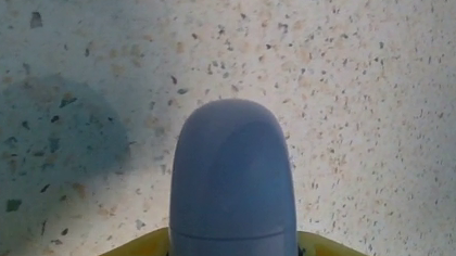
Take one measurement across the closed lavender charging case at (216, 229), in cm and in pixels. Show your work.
Actual size ≈ 2.1 cm
Edges: (170, 231), (295, 228)
Size in the image = √((295 - 170)² + (231 - 228)²) = 125 px
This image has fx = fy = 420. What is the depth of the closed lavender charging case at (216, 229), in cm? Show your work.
Distance = focal length × actual size / size in the image = 420 × 2.1 / 125 = 7.1 cm
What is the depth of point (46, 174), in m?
0.095
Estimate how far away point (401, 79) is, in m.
0.237
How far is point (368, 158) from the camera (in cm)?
21.3
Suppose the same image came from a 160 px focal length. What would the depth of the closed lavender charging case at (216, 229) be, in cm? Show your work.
Distance = focal length × actual size / size in the image = 160 × 2.1 / 125 = 2.7 cm
